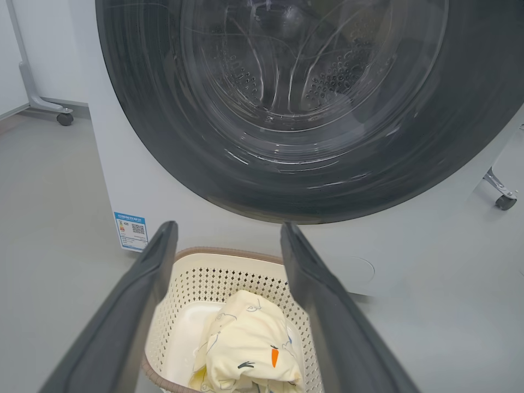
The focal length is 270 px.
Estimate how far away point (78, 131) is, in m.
1.078
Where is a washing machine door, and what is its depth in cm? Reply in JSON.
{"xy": [141, 109], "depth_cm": 34.6}
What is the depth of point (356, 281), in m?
0.515
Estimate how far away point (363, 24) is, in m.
0.304
